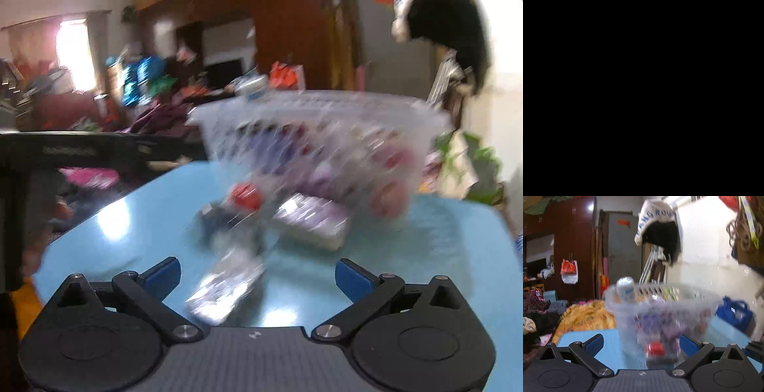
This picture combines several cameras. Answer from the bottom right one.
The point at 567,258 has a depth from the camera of 193.1 cm.
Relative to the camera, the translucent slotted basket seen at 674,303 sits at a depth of 20.4 cm.
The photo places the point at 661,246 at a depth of 126.4 cm.
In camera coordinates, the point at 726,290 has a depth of 75.0 cm.
